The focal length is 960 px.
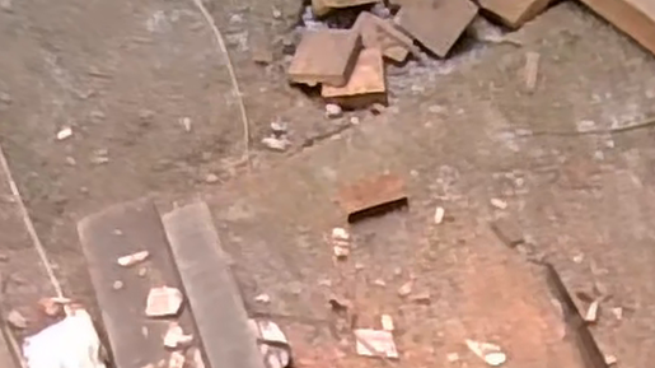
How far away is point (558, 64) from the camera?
883mm

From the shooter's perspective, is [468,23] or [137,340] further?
[468,23]

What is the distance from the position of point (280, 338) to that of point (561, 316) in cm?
22.1

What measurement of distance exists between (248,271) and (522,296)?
21.9 centimetres

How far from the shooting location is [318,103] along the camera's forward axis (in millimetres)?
886

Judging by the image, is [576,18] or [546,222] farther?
[576,18]

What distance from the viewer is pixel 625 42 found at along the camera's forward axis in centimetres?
88.5

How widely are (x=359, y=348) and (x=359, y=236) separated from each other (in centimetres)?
9.6

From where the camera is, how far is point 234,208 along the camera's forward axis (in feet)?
2.681

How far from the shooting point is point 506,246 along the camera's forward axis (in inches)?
30.86

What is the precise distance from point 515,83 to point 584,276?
0.628ft

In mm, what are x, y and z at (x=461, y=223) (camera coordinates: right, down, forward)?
(111, 33, 803)

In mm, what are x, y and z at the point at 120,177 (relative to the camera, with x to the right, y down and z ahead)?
(-176, -6, 823)

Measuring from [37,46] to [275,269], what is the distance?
0.306 m

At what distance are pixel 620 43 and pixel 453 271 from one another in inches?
11.10

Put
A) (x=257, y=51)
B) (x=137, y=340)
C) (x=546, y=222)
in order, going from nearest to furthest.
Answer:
1. (x=137, y=340)
2. (x=546, y=222)
3. (x=257, y=51)

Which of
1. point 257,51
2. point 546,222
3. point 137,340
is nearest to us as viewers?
point 137,340

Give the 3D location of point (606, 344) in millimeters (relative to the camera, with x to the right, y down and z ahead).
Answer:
(217, 124, 756)

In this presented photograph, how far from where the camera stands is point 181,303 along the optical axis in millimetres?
725

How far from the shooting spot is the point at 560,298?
30.19 inches

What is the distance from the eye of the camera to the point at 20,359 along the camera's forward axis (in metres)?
0.730

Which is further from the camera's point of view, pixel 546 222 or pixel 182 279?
pixel 546 222

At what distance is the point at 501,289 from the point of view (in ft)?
2.540
